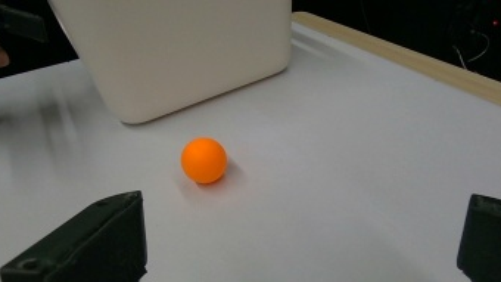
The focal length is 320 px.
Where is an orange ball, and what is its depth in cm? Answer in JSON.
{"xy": [204, 157], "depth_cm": 26.8}
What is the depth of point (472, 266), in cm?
8.0
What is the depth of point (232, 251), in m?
0.24
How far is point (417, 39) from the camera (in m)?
1.31
